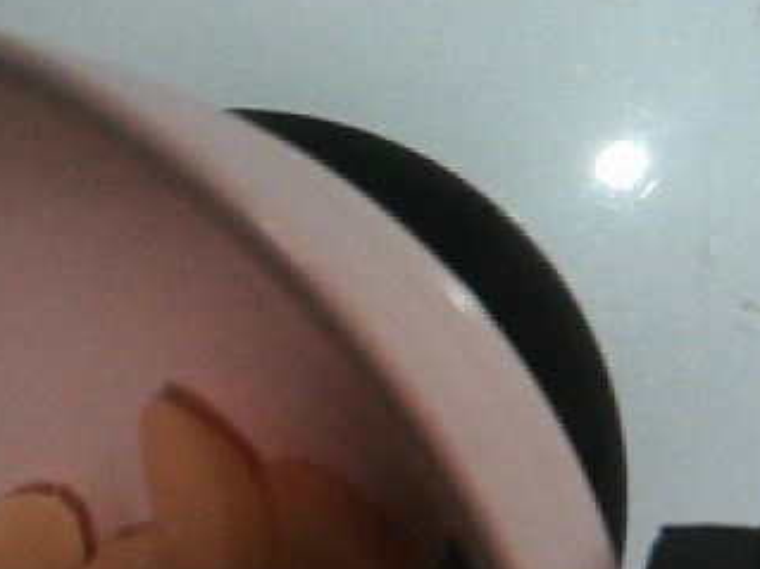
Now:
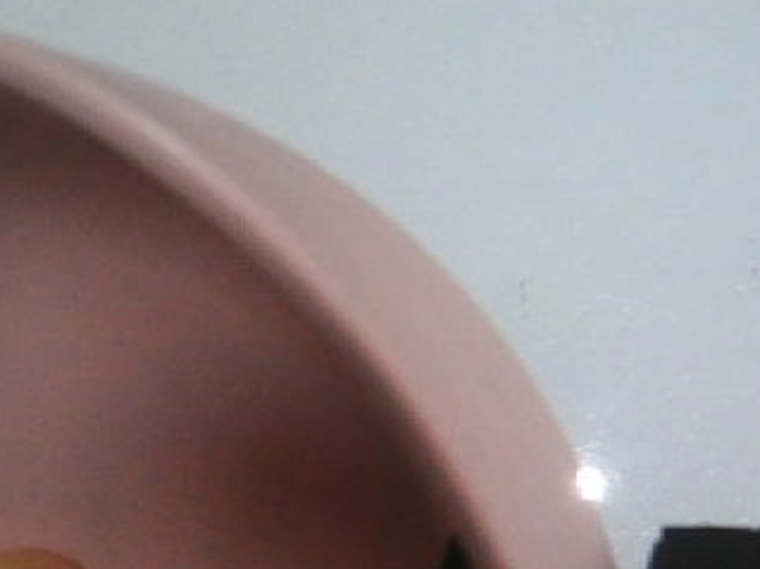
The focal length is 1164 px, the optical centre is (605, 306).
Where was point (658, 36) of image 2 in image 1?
out of view
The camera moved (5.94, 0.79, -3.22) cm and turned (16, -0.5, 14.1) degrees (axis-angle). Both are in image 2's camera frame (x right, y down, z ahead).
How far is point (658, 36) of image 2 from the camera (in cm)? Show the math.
In image 1: out of view, so can't triangulate
Depth: about 52.8 cm
